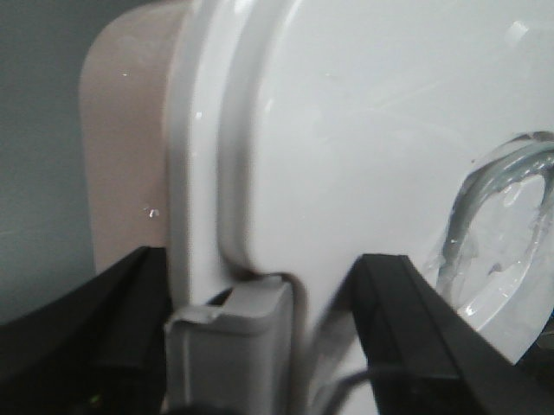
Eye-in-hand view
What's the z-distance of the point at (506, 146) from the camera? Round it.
Maybe 6 in.
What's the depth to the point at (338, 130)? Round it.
That's 4 in.
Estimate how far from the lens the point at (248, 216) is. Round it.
Maybe 3 in.
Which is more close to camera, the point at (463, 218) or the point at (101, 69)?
That would be the point at (101, 69).
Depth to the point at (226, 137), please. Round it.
It's about 3 in away.
